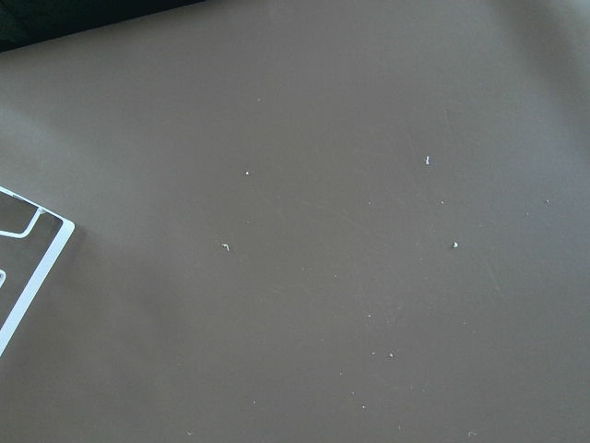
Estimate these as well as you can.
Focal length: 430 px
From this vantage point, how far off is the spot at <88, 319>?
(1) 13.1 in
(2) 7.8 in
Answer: (1)
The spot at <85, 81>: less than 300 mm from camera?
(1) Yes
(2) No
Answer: (2)
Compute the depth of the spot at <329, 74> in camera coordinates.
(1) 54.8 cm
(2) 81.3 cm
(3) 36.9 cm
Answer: (3)
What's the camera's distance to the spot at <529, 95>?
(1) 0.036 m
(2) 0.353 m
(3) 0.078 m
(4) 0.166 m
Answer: (2)
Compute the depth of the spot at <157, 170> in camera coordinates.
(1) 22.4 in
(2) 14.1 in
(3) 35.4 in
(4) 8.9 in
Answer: (2)
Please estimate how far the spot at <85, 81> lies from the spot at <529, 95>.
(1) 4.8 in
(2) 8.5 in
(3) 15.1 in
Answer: (3)
